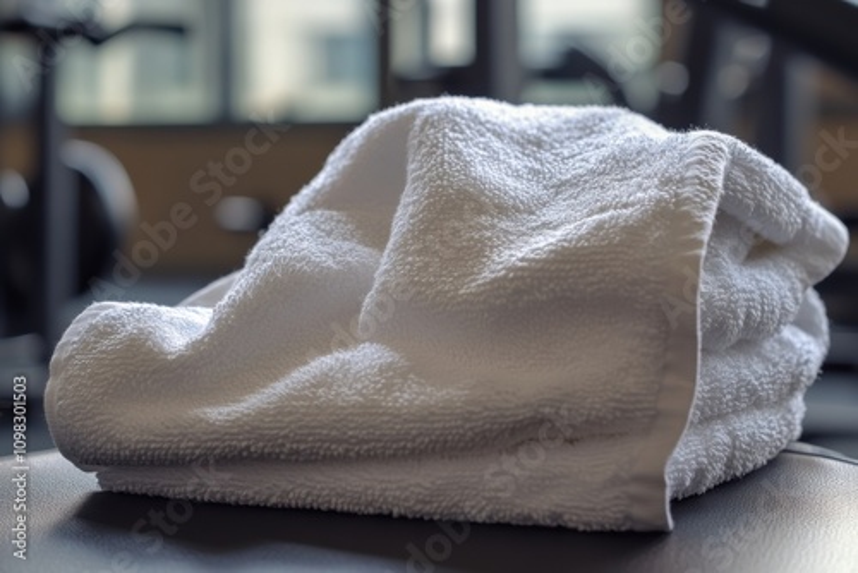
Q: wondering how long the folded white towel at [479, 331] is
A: Approx. 32.0cm.
